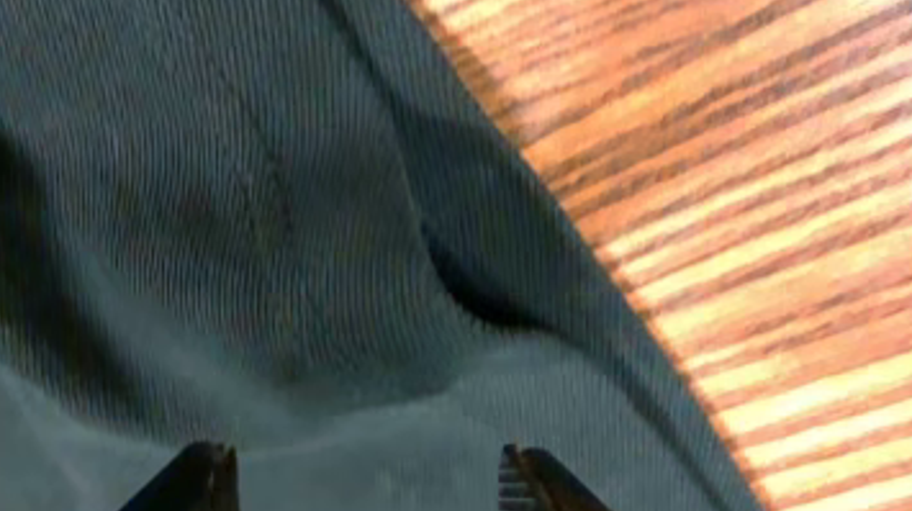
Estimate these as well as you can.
**Question:** relative position of the dark fabric at (47, 193) wrt fingertips in gripper coords
A) right 1.7 in / down 0.9 in / forward 1.0 in
B) right 1.7 in / up 0.9 in / forward 1.0 in
C) left 1.7 in / down 0.9 in / forward 1.0 in
D) left 1.7 in / up 0.9 in / forward 1.0 in
**Answer:** D

